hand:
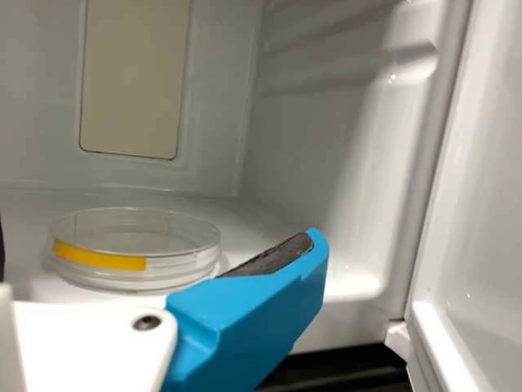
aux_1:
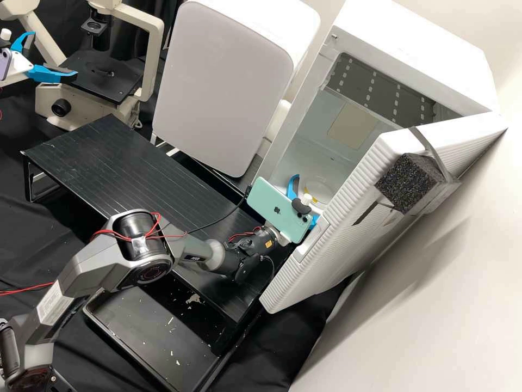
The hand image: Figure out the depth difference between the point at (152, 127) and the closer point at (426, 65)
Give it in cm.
21.1 centimetres
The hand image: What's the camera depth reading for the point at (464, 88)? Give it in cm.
15.9 centimetres
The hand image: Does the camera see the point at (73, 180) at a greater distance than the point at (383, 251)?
yes
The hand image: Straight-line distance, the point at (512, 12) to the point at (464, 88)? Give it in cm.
3.3 centimetres
